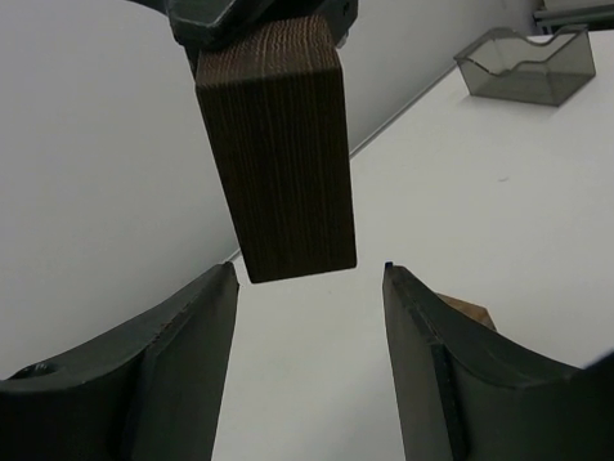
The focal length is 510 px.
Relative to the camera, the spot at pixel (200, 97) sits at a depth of 4.2 in.
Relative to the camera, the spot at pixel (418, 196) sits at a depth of 23.4 in.
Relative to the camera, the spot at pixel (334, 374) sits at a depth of 17.8 in.
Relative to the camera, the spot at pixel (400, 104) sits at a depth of 34.3 in.
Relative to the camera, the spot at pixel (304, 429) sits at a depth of 16.7 in.
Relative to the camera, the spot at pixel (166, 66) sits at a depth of 26.6 in.
